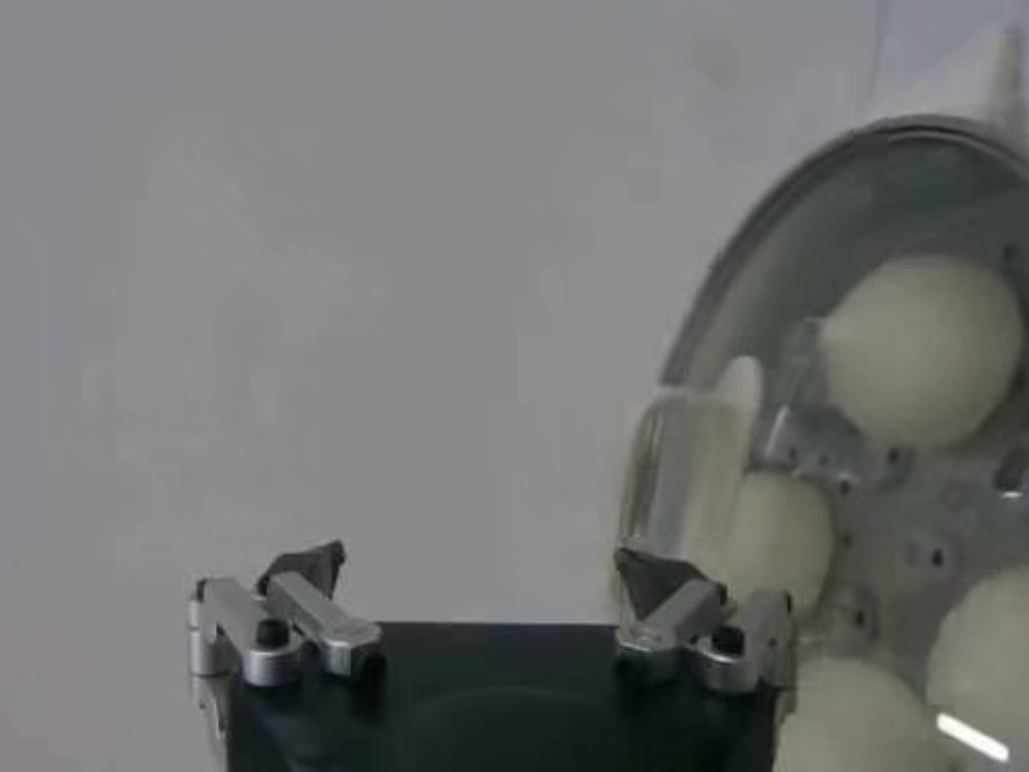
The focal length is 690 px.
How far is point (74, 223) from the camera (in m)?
0.555
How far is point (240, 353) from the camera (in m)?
0.564
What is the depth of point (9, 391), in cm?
56.1
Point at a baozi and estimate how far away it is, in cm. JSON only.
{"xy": [925, 347], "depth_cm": 28.3}
